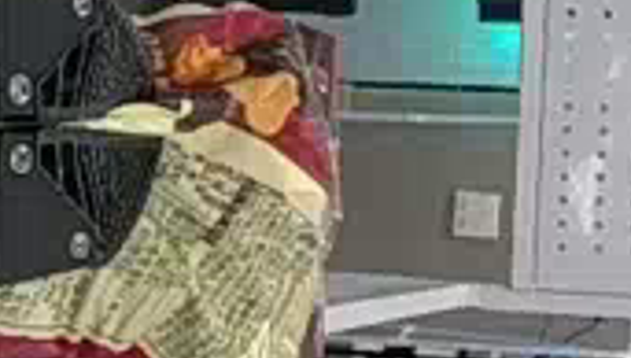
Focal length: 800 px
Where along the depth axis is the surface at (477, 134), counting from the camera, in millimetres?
2203
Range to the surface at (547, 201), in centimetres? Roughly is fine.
54
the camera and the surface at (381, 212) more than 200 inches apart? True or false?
false
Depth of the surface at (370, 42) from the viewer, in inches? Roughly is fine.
90
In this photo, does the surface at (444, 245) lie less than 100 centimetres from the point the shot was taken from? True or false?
false
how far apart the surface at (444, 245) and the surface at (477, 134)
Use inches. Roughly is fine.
13
